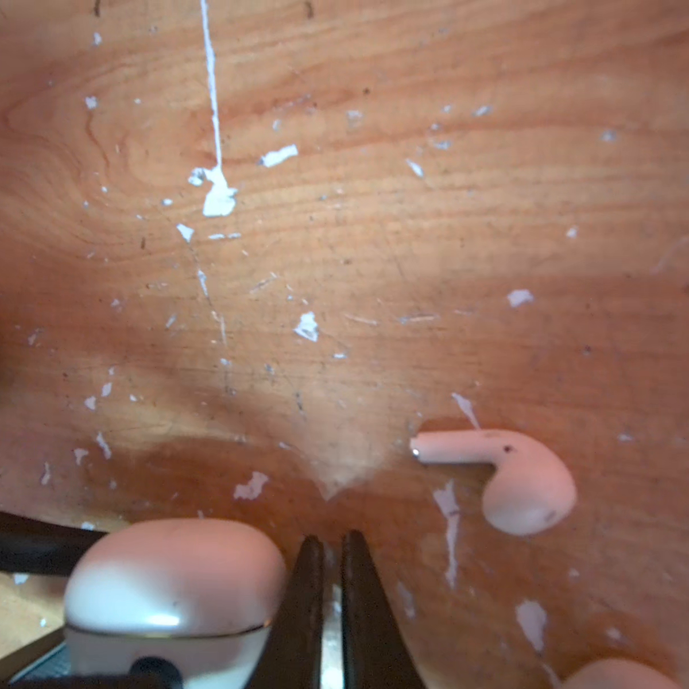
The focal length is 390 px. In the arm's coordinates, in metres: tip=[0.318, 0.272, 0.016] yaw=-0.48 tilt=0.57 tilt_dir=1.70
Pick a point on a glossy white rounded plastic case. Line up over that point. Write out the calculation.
Glossy white rounded plastic case: at (176, 573)
Spot straight below the gripper: (342, 548)
Offset right in the image ≈ -0.029 m
Offset up in the image ≈ 0.003 m
Image right, in the arm's axes = (cos(yaw), sin(yaw)) = (cos(-0.48), sin(-0.48)) = (0.887, -0.462)
Image up, in the arm's axes = (-sin(yaw), cos(yaw)) = (0.462, 0.887)
Move = offset right × image right + offset up × image up = -0.029 × (0.887, -0.462) + 0.003 × (0.462, 0.887) = (-0.024, 0.016) m
New position = tip + move = (0.318, 0.272) + (-0.024, 0.016) = (0.294, 0.288) m
Length of the move = √((-0.024)² + 0.016²) = 0.029 m
Lined up to begin with (within 0.02 m)? 0.029 ≥ 0.02, so no
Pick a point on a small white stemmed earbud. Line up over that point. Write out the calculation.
Small white stemmed earbud: at (511, 477)
Spot straight below the gripper: (342, 548)
Offset right in the image ≈ 0.038 m
Offset up in the image ≈ 0.024 m
Image right, in the arm's axes = (cos(yaw), sin(yaw)) = (cos(-0.48), sin(-0.48)) = (0.887, -0.462)
Image up, in the arm's axes = (-sin(yaw), cos(yaw)) = (0.462, 0.887)
Move = offset right × image right + offset up × image up = 0.038 × (0.887, -0.462) + 0.024 × (0.462, 0.887) = (0.045, 0.004) m
New position = tip + move = (0.318, 0.272) + (0.045, 0.004) = (0.363, 0.276) m
Length of the move = √(0.045² + 0.004²) = 0.045 m
Lined up to begin with (within 0.02 m)? 0.045 ≥ 0.02, so no
